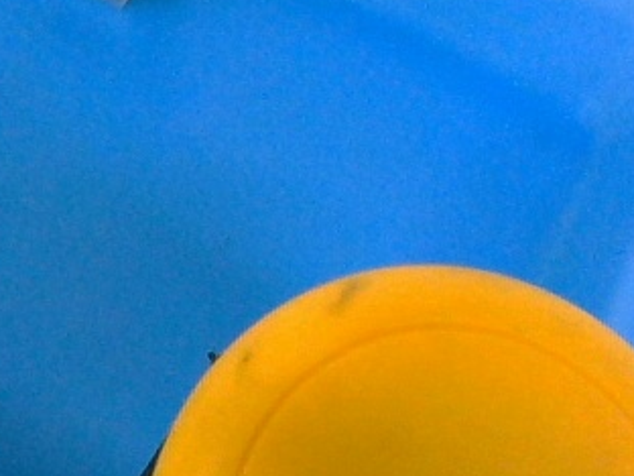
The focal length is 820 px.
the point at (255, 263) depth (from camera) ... 19.3 centimetres.
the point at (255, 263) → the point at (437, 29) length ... 9.2 centimetres.
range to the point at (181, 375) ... 17.8 centimetres.
